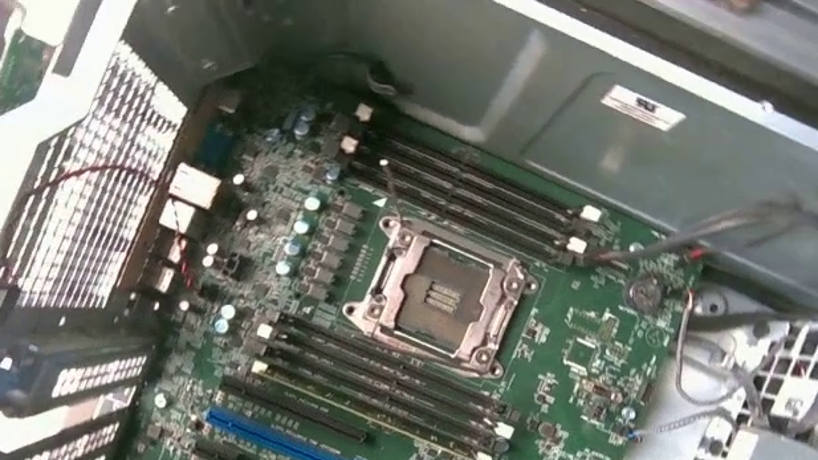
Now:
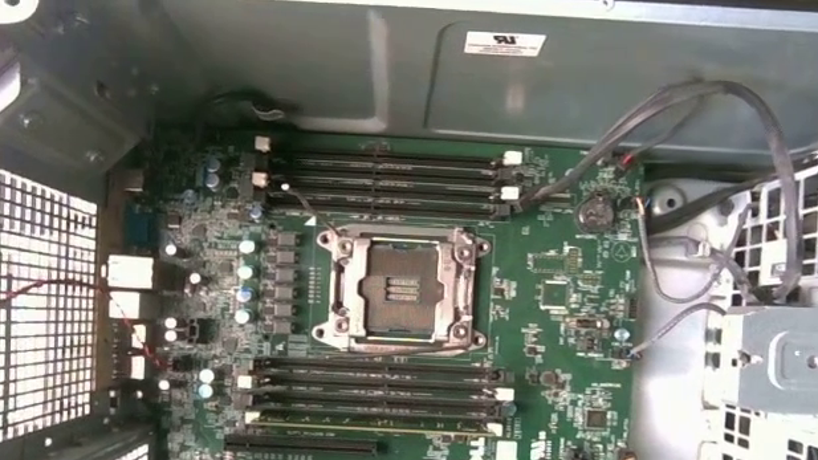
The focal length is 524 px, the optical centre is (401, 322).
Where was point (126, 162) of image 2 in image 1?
[227, 80]
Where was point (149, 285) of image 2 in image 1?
[207, 206]
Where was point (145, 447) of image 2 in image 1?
[143, 358]
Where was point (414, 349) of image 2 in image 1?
[433, 357]
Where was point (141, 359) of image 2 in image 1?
[170, 273]
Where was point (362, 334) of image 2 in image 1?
[390, 326]
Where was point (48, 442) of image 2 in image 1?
[62, 321]
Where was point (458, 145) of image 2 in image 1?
[542, 182]
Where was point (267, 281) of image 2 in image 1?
[317, 243]
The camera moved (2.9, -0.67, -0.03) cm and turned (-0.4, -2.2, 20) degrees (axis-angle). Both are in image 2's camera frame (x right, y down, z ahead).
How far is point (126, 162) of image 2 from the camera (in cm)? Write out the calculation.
In image 1: (227, 80)
Lens distortion: small
Without the rotation = (227, 80) rotated by (0.4, 2.2, -20) degrees = (177, 149)
Shift in x = 177 − 126 = 51 px
Pixels from centre = 177 − 401 = -224 px
Depth = (focal length × move right − pixels from centre × move ahead) / shift = (524 × 2.9 − (-224) × (-0.03)) / 51 = (1519.6 − 6.72) / 51 = 1512.88 / 51 = 29.7 cm
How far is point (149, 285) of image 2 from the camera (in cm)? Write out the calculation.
In image 1: (207, 206)
Lens distortion: small
Without the rotation = (207, 206) rotated by (0.4, 2.2, -20) degrees = (201, 273)
Shift in x = 201 − 149 = 52 px
Pixels from centre = 201 − 401 = -200 px
Depth = (focal length × move right − pixels from centre × move ahead) / shift = (524 × 2.9 − (-200) × (-0.03)) / 52 = (1519.6 − 6) / 52 = 1513.6 / 52 = 29.1 cm
